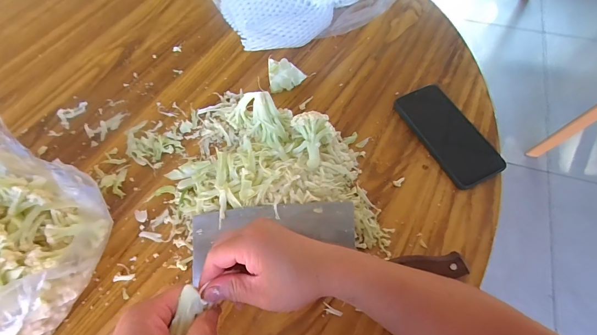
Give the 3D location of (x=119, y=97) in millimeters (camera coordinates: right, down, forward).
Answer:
(-284, -111, 492)

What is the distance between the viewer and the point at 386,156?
1.402 ft

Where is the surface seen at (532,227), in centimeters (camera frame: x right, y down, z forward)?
(70.7, 18.0, 94.0)

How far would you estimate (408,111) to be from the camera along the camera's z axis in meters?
0.443

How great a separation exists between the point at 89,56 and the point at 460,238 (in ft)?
2.091

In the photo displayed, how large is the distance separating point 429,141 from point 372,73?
149 mm

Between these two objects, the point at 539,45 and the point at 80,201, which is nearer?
the point at 80,201

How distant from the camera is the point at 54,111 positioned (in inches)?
19.07

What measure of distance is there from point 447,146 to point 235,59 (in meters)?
0.355

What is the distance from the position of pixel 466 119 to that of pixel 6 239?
53.3cm

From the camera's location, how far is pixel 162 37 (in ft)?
1.808

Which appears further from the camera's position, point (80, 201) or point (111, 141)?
point (111, 141)

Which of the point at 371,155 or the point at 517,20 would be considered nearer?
the point at 371,155

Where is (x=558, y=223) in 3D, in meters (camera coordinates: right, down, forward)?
(0.730, 0.157, 0.875)

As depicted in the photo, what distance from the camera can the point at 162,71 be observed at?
51.6 centimetres

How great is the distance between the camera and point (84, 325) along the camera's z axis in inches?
13.67

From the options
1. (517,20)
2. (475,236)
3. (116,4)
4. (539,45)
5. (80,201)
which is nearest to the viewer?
(80,201)

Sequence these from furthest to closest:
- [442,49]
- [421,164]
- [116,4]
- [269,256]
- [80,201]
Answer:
[116,4] → [442,49] → [421,164] → [80,201] → [269,256]

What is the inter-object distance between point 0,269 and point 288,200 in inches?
10.70

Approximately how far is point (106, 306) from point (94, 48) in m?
0.438

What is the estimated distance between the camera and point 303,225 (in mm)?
367

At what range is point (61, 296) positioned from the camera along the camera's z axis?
0.294 metres

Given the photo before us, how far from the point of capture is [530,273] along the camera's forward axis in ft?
3.045
